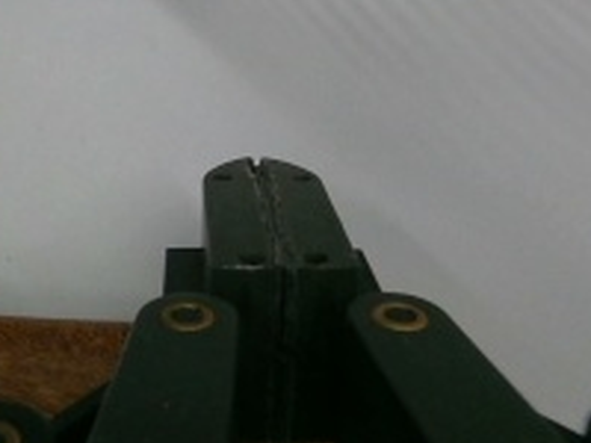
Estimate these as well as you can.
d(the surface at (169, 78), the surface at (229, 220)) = 60 mm.
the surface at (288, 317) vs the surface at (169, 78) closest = The surface at (288, 317).
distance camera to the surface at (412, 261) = 133 mm.
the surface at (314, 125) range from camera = 138 mm.
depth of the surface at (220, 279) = 75 mm.
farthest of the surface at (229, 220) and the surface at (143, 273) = The surface at (143, 273).
